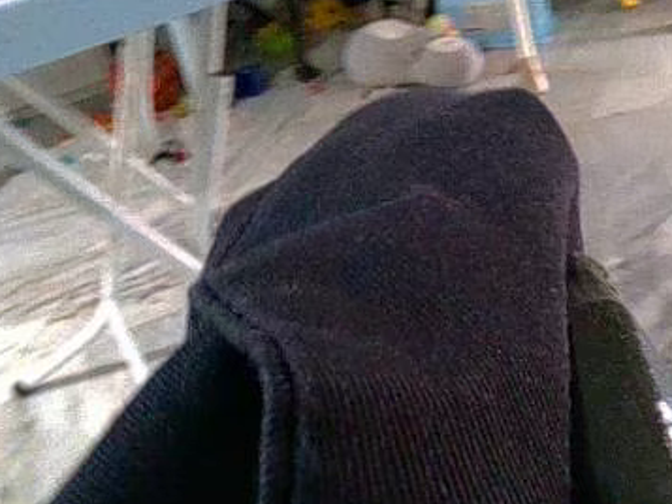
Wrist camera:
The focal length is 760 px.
What's the depth to the spot at (243, 416)? Reply in plain English.
=> 6.5 cm.
Tell me: the spot at (497, 335) or the spot at (19, 367), which is nearer the camera? Reply in plain English.
=> The spot at (497, 335) sits closer.
Quick one: depth of the spot at (157, 236)? Reply in plain English.
=> About 84.9 cm from the camera.
Straight-line distance, the spot at (298, 166) to the spot at (19, 367)? Reply in plain English.
=> Around 141.8 cm.
Give me the range from the camera to the spot at (298, 166). Reply in plain English.
=> The depth is 10.1 cm.
Range to the spot at (432, 367)? Reply in plain English.
=> I'd estimate 6.1 cm.
